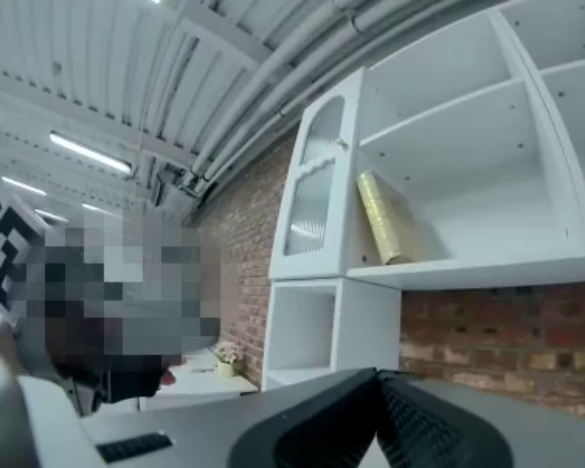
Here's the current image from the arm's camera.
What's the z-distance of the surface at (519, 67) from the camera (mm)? 248 mm
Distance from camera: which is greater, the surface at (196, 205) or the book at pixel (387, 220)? the surface at (196, 205)
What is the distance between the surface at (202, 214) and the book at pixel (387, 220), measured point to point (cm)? 363.1 cm
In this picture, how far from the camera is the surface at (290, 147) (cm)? 171.6 cm
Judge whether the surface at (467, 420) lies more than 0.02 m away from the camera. yes
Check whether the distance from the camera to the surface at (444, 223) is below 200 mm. no
